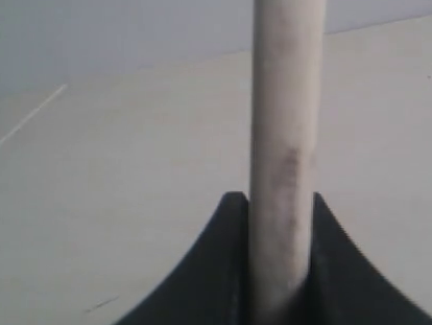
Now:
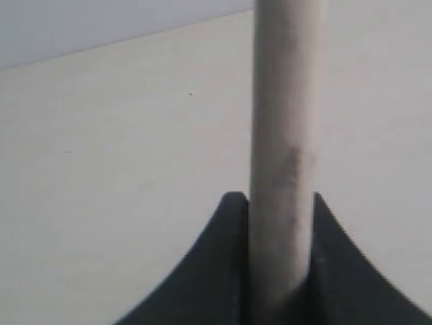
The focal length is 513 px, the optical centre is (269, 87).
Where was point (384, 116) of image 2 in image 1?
out of view
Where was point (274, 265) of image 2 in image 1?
moved
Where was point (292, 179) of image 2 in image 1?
moved
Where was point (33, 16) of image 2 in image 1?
hidden
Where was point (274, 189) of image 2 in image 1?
moved
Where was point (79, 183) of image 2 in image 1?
[328, 140]
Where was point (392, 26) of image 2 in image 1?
out of view
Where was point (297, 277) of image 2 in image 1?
moved
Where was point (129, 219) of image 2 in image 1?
[375, 173]
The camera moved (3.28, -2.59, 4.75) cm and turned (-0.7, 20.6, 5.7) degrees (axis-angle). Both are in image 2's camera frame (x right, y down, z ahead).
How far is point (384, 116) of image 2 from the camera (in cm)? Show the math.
In image 1: out of view, so can't triangulate
Depth by eye ≈ 32.5 cm
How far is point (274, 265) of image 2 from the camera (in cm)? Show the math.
In image 1: it moved, so can't triangulate
Depth by eye ≈ 8.6 cm
